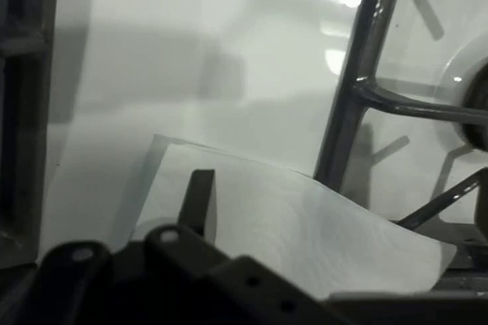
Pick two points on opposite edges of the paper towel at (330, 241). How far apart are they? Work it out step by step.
True size ≈ 16.5 cm
Endpoints: (151, 184), (439, 277)
Apparent size = sqrt((439 - 151)^2 + (277 - 184)^2) = 303 px
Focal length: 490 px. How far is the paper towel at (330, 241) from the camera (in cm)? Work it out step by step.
Depth = focal length * true size / apparent size = 490 * 16.5 / 303 = 26.7 cm
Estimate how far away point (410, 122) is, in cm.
32.1
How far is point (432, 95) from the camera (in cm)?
31.1
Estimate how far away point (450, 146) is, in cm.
33.7
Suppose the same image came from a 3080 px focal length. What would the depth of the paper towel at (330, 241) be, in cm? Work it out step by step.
Depth = focal length * true size / apparent size = 3080 * 16.5 / 303 = 167.7 cm
